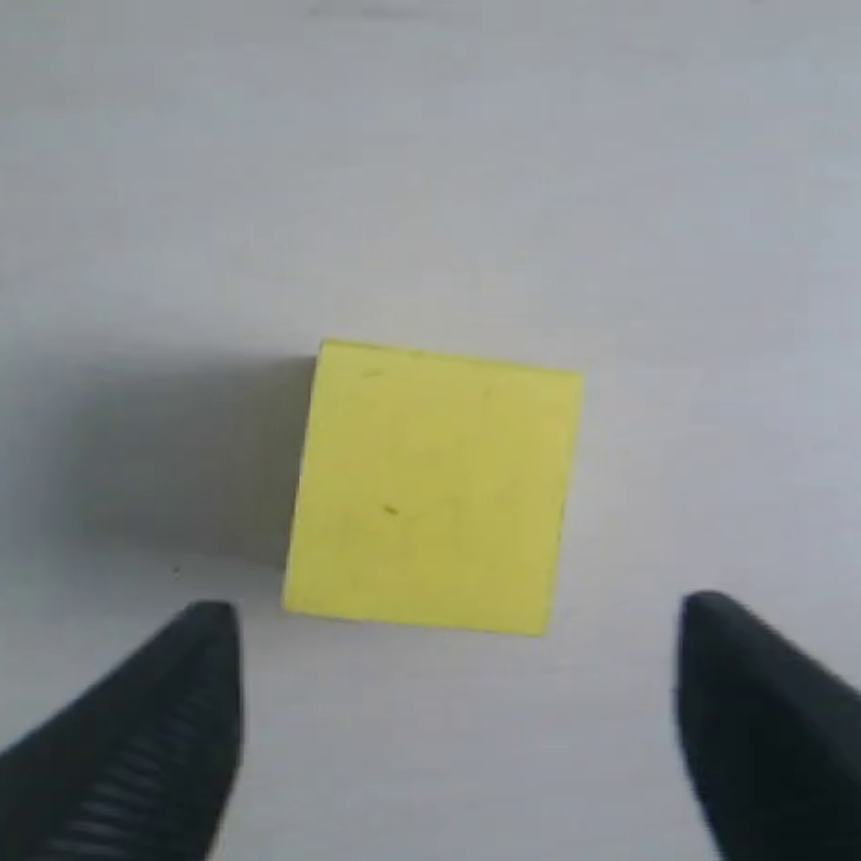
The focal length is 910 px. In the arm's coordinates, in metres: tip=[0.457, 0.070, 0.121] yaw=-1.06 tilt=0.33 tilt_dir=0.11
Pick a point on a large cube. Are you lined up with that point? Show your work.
Large cube: pixel (437, 456)
Where the gripper would land: (397, 540)
Gap right in the image ≈ 0.008 m
Gap up in the image ≈ 0.018 m
Image right, in the arm's axes = (cos(yaw), sin(yaw)) = (cos(-1.06), sin(-1.06)) = (0.489, -0.872)
Image up, in the arm's axes = (-sin(yaw), cos(yaw)) = (0.872, 0.489)
Move = gap right × image right + gap up × image up = 0.008 × (0.489, -0.872) + 0.018 × (0.872, 0.489) = (0.020, 0.002) m
Target = tip + move = (0.457, 0.070) + (0.020, 0.002) = (0.477, 0.072) m
Length of the move = √(0.020² + 0.002²) = 0.02010 m
Lined up (within 0.02 m)? 0.02010 ≥ 0.02, so no
